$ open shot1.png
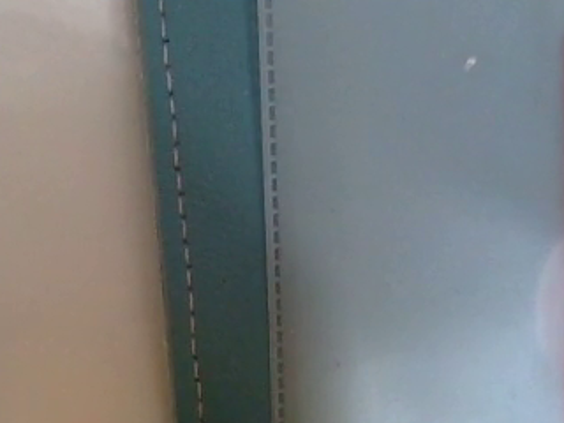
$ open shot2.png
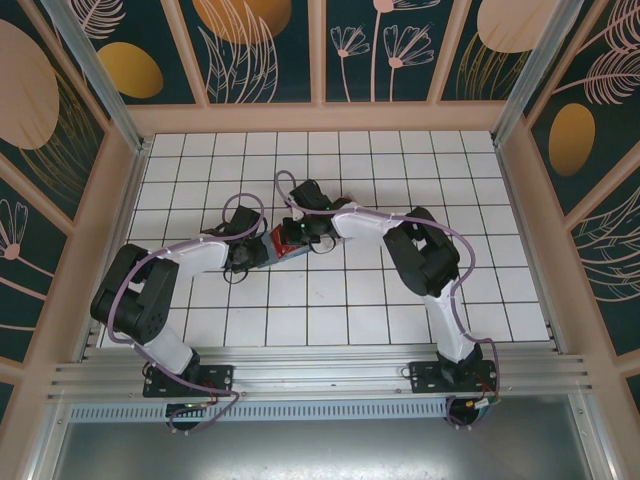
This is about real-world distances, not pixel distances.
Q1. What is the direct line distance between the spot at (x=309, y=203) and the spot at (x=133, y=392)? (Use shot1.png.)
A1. 3 centimetres

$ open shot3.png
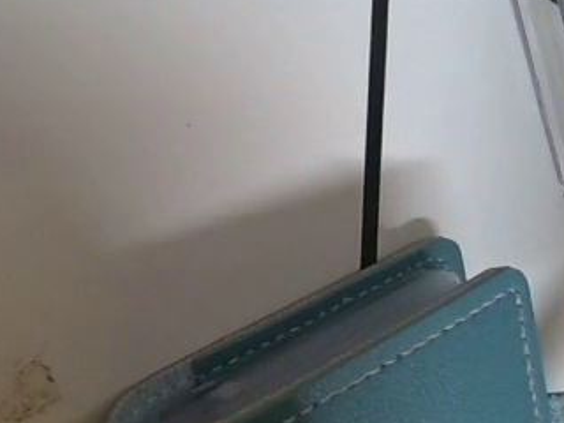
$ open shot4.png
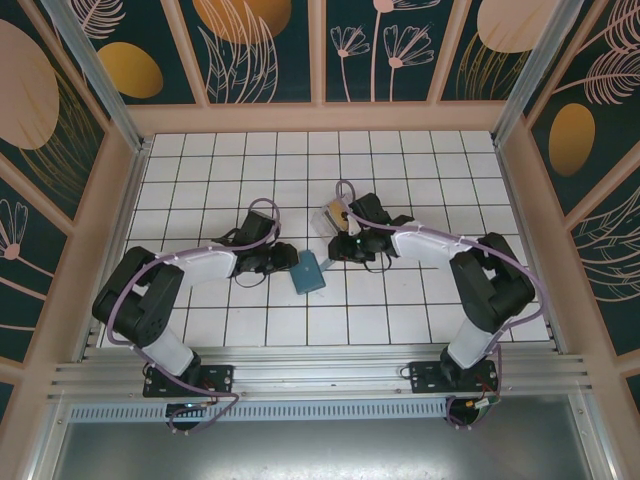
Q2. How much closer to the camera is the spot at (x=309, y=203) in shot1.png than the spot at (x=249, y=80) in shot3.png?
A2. 2 centimetres

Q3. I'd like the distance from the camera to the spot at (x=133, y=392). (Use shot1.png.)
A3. 9 centimetres

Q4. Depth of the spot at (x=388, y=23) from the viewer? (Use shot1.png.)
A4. 9 centimetres

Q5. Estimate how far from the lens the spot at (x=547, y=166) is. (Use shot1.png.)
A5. 10 centimetres

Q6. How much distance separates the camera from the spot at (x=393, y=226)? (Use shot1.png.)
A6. 9 centimetres

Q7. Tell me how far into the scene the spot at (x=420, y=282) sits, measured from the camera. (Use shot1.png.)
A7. 10 centimetres

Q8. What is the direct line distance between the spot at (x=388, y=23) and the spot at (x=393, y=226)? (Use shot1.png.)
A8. 3 centimetres

